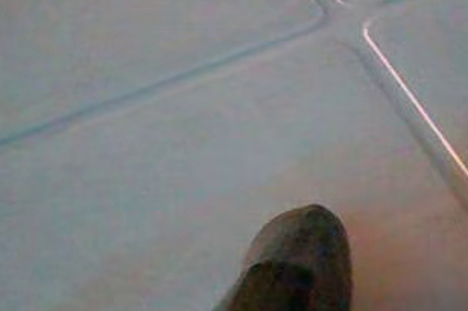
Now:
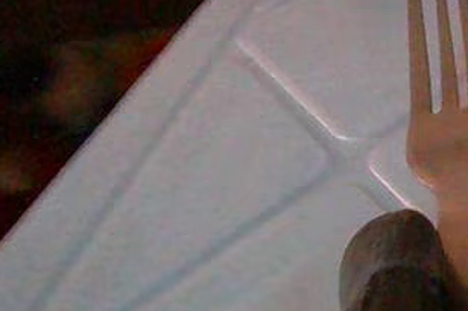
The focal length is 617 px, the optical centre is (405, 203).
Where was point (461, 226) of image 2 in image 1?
moved
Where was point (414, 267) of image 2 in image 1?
on the gripper
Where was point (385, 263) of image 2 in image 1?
on the gripper
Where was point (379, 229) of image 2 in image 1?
on the gripper
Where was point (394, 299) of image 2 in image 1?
on the gripper
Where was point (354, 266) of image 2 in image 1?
on the gripper
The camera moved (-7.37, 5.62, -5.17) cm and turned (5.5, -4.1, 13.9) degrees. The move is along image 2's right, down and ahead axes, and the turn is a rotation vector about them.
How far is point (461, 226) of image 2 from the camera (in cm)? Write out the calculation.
Match in image 1: it moved, so can't triangulate
Estimated depth: about 9.8 cm
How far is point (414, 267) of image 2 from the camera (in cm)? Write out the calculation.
Match in image 1: it moves with the camera, so can't triangulate
Estimated depth: about 7.6 cm
